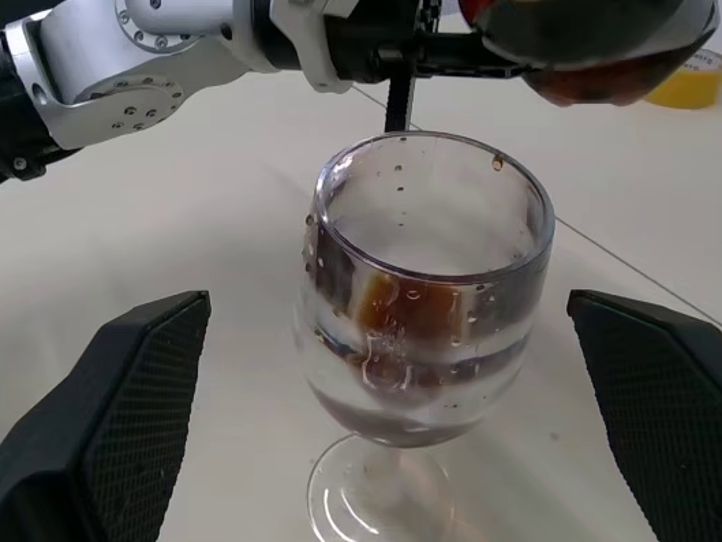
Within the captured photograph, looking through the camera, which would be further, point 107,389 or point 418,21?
point 418,21

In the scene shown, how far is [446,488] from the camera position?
258 millimetres

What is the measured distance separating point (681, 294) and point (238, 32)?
12.58 inches

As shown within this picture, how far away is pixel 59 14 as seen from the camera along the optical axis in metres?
0.23

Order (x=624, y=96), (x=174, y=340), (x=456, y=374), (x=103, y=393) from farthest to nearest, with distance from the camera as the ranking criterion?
(x=624, y=96) > (x=456, y=374) > (x=174, y=340) > (x=103, y=393)

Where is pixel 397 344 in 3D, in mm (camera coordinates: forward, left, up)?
(137, -9, -19)

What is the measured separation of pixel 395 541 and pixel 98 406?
0.21 metres

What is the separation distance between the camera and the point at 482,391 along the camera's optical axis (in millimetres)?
156

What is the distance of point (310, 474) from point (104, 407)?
21.4cm

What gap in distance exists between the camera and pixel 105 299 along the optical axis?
1.131 ft

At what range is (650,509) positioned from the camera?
82 millimetres

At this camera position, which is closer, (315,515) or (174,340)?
(174,340)

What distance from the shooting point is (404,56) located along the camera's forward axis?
0.712ft

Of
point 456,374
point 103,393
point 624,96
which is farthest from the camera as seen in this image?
point 624,96

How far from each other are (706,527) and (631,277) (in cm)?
33.4

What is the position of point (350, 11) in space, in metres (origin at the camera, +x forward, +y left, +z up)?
(0.199, 0.004, 0.097)

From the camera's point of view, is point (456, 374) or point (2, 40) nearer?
point (456, 374)

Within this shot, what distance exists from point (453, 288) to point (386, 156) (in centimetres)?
5.1

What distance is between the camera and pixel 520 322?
0.15 meters

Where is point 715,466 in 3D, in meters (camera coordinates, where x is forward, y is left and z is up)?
(0.068, -0.043, -0.024)

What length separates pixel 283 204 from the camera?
0.43 metres

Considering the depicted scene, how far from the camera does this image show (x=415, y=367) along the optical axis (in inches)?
5.53
